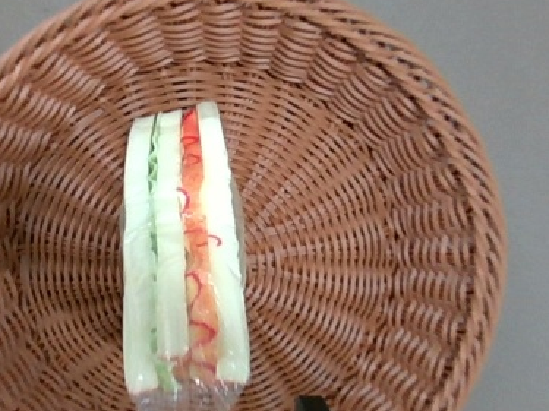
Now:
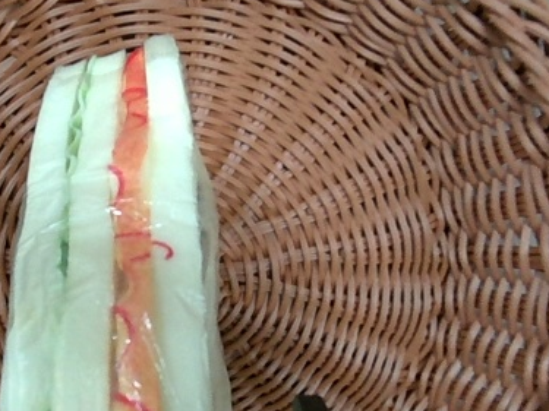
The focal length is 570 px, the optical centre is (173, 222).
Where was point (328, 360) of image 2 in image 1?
[312, 325]
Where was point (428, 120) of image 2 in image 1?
[383, 162]
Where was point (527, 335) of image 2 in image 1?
[445, 308]
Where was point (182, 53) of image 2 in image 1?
[220, 113]
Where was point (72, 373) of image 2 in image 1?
[167, 307]
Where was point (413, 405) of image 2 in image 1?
[371, 360]
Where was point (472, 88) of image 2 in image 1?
[410, 143]
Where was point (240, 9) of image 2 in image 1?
[258, 82]
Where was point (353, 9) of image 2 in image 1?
[334, 87]
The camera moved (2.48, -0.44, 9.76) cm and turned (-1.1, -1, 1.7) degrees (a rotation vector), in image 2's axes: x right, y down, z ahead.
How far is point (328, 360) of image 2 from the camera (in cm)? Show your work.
Match in image 1: (312, 325)
Lens distortion: small
Corrected for the turn = (312, 325) rotated by (1.1, 1, -1.7) degrees = (325, 310)
Disparity in y = 310 - 360 = -50 px
Pixels from centre = 310 - 222 = 88 px
Depth = (focal length * move down - pixels from centre * move ahead) / disparity = (570 * (-0.44) - 88 * 9.76) / (-50) = (-250.8 - 858.88) / (-50) = -1109.68 / (-50) = 22.2 cm
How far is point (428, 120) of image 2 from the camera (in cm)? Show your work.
Match in image 1: (383, 162)
Lens distortion: small
Corrected for the turn = (383, 162) rotated by (1.1, 1, -1.7) degrees = (393, 144)
Disparity in x = 393 - 428 = -35 px
Pixels from centre = 393 - 173 = 220 px
Depth = (focal length * move right - pixels from centre * move ahead) / disparity = (570 * 2.48 - 220 * 9.76) / (-35) = (1413.6 - 2147.2) / (-35) = -733.6 / (-35) = 21.0 cm
